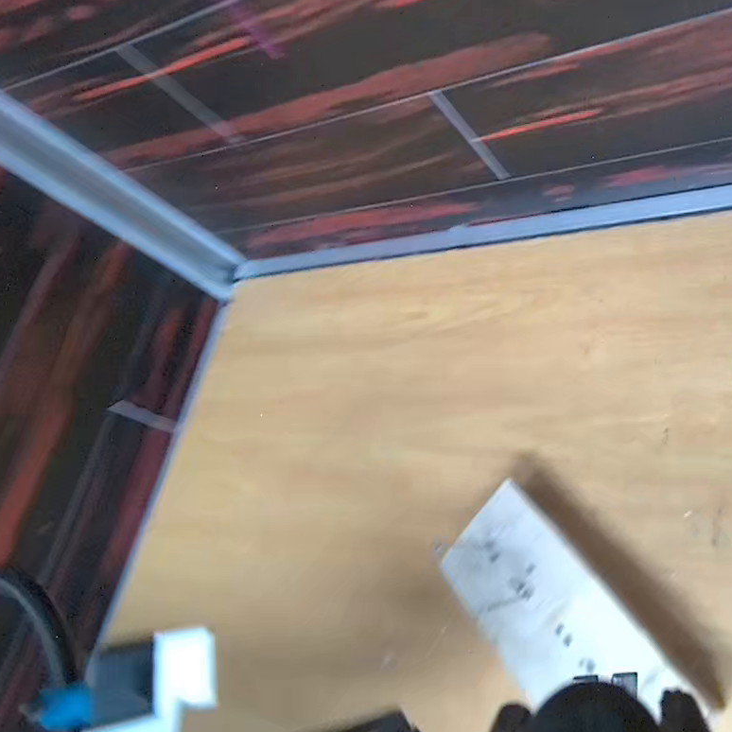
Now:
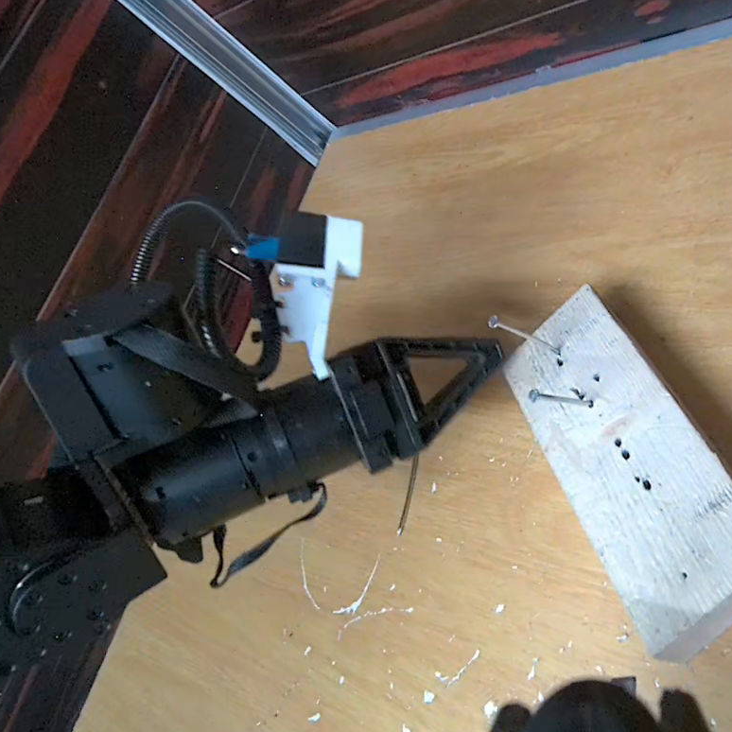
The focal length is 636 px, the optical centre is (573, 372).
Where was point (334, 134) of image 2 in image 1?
[244, 270]
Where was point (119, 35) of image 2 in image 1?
[10, 202]
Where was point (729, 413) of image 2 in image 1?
[657, 585]
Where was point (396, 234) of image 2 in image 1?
[321, 390]
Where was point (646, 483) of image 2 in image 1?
[589, 664]
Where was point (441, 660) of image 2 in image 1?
out of view
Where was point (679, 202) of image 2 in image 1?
[597, 381]
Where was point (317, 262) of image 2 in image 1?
moved
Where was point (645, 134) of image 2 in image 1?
[561, 311]
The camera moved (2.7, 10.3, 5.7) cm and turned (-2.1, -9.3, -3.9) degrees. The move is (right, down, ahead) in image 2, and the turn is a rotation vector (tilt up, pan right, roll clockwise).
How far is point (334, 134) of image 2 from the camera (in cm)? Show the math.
Same point in image 1: (244, 270)
Lens distortion: small, but non-square pixels can throw off triangulation
Depth ≈ 80.9 cm
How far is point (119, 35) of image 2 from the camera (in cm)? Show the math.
Same point in image 1: (10, 202)
Lens distortion: small, but non-square pixels can throw off triangulation
Depth ≈ 66.1 cm
